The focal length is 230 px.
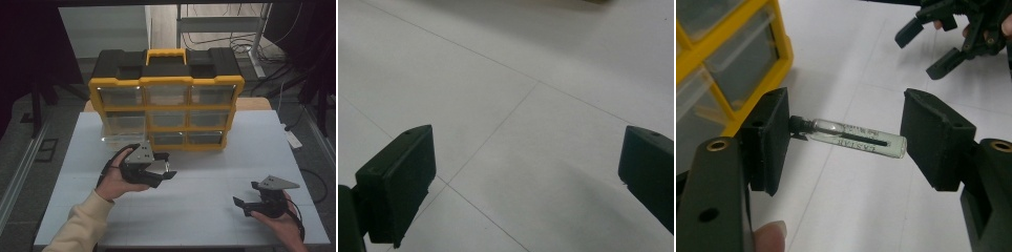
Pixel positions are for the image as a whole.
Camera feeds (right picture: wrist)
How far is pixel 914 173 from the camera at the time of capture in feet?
0.81

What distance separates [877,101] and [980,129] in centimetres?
12.9

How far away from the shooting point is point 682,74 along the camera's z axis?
7.04 inches

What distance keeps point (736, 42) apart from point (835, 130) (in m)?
0.19

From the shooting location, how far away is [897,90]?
32.2 cm

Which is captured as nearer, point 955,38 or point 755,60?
point 755,60

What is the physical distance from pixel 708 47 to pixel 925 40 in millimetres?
336

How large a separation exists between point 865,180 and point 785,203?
8.5cm

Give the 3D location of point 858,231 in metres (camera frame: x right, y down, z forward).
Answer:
(0.013, 0.097, 0.210)

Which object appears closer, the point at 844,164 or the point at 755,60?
the point at 844,164

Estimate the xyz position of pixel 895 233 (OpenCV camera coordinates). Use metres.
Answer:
(0.047, 0.098, 0.210)

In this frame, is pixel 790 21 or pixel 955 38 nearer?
pixel 955 38

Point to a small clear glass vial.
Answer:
(855,138)

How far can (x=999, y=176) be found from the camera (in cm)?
6.4

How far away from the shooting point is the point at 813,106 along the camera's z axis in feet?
0.99

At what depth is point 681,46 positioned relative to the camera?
178 mm

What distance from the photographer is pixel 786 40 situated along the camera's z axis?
1.027ft

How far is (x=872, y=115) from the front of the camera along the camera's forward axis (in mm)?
294
